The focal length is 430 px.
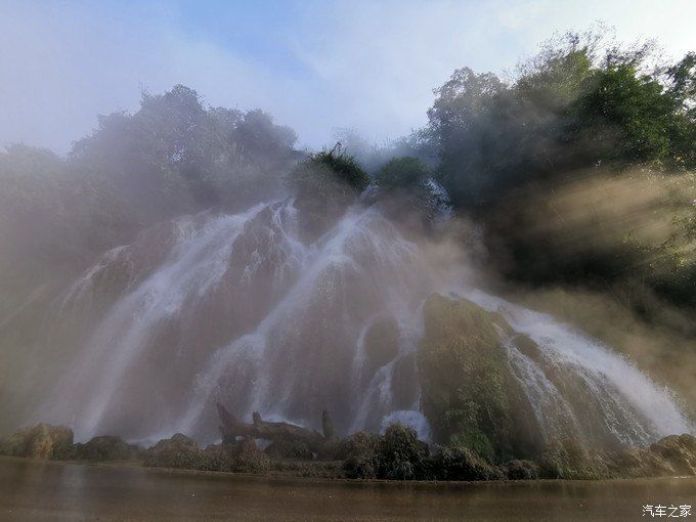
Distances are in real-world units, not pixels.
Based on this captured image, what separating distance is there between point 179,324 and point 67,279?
11.1 meters

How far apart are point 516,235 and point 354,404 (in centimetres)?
1565

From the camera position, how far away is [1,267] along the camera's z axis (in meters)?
27.9

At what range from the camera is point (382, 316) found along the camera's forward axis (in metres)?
19.3

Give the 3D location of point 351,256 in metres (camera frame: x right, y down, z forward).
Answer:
(0.19, -0.25, 23.14)

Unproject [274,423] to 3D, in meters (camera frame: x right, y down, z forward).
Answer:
(-2.33, 5.16, 13.83)

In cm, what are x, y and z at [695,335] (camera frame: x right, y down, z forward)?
(1563, 334, 1956)

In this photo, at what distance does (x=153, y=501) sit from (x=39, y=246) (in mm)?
27528

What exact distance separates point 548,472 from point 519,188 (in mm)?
18692

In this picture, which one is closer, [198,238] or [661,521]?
[661,521]

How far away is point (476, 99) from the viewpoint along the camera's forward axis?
3228 cm

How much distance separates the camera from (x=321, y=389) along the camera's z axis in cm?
1719

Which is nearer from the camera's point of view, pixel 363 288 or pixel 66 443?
pixel 66 443

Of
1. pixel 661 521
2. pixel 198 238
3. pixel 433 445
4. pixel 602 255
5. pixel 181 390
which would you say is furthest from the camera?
pixel 198 238

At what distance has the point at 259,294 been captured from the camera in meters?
22.4

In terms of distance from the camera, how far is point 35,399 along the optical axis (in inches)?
794

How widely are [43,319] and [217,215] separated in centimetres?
1225

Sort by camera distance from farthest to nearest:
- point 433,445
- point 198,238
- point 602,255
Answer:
point 198,238 > point 602,255 > point 433,445

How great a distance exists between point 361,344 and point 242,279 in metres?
7.83

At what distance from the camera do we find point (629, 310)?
2100cm

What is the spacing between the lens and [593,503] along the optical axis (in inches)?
299

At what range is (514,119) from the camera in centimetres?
2539

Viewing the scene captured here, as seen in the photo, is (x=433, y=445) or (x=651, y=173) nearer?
(x=433, y=445)
